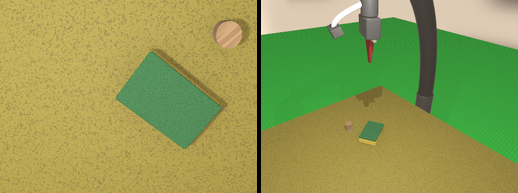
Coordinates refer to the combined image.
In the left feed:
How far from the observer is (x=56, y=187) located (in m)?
0.465

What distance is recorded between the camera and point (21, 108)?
44.0 centimetres

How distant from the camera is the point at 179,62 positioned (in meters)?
0.405

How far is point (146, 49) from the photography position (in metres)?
0.406

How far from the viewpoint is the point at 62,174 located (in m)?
0.459
